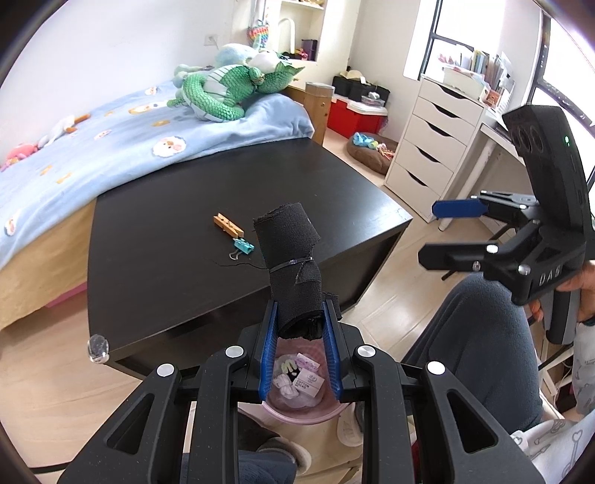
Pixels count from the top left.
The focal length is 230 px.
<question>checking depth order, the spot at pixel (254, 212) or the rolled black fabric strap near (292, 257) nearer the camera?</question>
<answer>It's the rolled black fabric strap near (292, 257).</answer>
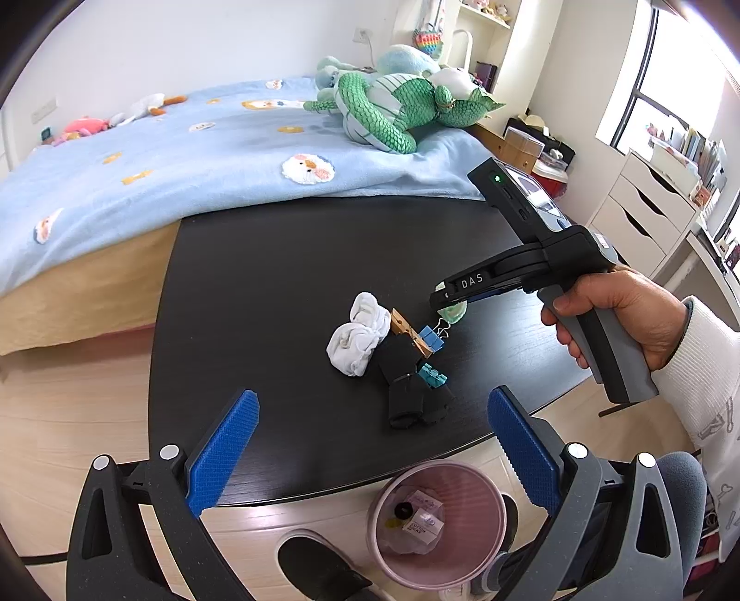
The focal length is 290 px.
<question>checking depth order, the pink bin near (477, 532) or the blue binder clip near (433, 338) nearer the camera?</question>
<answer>It's the blue binder clip.</answer>
